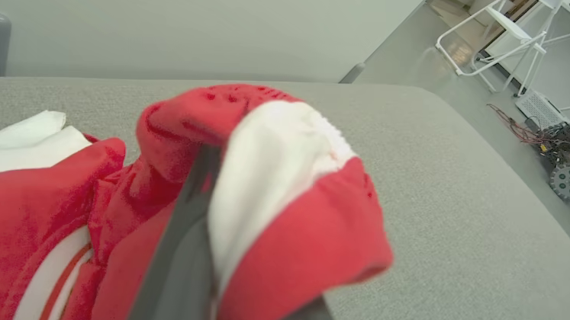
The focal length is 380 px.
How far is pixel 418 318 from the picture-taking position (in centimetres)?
37.7

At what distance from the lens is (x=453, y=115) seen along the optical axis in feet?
2.85

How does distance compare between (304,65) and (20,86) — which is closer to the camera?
(20,86)

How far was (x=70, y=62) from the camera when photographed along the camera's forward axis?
0.56 m

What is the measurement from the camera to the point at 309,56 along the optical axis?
94.2 cm

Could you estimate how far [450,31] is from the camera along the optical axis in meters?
3.18

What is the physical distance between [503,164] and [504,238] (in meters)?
0.30

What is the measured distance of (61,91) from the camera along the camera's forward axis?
302 mm

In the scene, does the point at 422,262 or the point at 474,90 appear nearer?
the point at 422,262

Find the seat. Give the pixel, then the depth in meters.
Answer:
(452, 184), 0.602 meters

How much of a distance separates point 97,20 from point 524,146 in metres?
2.73

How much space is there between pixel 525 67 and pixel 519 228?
10.384 ft

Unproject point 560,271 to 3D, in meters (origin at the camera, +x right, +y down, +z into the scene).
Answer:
(0.419, 0.169, 0.667)

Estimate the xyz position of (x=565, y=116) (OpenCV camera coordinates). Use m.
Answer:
(1.992, -0.323, 3.000)

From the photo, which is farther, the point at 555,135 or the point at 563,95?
the point at 563,95

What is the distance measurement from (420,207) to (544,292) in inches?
9.03

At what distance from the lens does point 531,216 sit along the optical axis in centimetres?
73.4

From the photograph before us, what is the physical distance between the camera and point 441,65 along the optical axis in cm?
280.5
